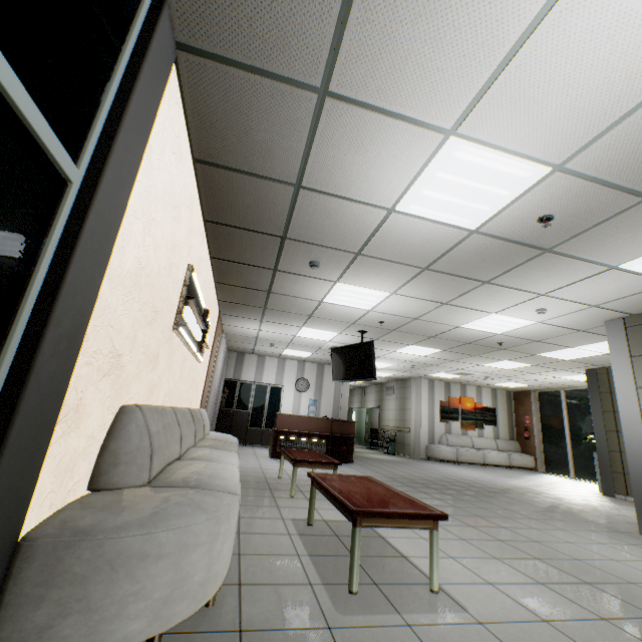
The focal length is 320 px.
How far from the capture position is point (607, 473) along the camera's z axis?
829 cm

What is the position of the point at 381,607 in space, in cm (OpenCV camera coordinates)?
(40, 187, 210)

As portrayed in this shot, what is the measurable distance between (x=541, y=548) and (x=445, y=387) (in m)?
11.0

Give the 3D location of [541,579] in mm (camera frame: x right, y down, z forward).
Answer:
(1916, 2247, 2793)

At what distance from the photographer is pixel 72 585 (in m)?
1.25

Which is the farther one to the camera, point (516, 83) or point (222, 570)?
point (516, 83)

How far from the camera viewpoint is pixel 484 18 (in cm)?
175

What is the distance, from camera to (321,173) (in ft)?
9.70

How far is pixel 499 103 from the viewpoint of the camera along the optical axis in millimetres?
2182

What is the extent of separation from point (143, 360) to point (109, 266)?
109 centimetres

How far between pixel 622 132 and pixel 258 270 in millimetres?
4257

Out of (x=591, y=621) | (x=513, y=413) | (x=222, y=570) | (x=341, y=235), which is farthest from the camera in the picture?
(x=513, y=413)

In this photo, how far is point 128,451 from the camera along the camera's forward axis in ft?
6.44

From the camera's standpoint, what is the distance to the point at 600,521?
530cm

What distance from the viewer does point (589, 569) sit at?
3.14 m

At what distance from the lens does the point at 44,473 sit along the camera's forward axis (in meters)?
1.44

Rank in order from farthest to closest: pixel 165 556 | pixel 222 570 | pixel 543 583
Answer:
pixel 543 583 → pixel 222 570 → pixel 165 556

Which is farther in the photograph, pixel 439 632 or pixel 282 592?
pixel 282 592

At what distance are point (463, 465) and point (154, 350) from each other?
12890mm

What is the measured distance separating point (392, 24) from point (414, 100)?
50cm

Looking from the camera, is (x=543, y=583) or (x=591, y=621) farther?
(x=543, y=583)

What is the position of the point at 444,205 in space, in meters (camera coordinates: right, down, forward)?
(1.24, -1.16, 3.21)

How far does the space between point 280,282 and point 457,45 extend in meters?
4.01
